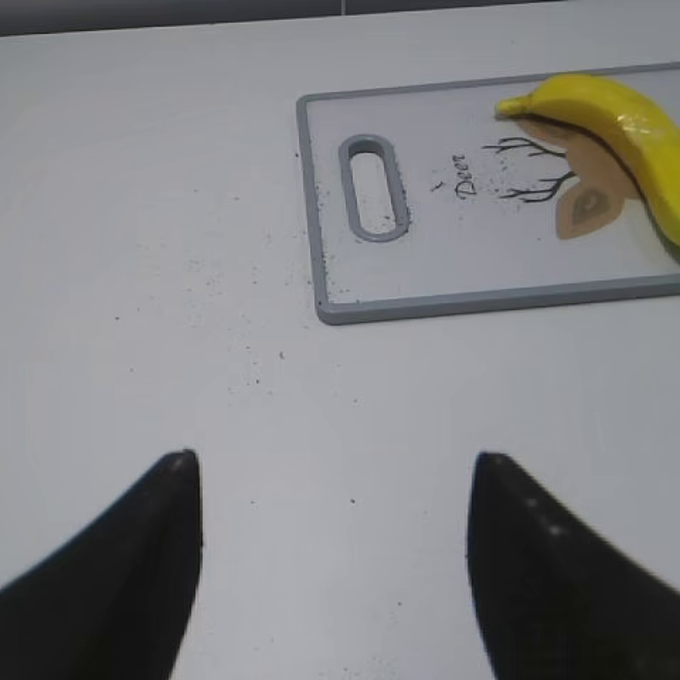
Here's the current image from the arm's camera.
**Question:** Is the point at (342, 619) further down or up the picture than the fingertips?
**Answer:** down

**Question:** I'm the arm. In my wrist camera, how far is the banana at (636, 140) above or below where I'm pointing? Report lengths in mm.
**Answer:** 22 up

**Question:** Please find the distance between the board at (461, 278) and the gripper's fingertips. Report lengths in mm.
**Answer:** 324

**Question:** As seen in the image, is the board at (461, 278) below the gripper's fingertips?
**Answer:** no

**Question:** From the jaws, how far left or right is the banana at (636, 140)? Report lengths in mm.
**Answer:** 199 to the right

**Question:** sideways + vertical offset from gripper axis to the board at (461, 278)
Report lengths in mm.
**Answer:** 82 to the right, 53 down

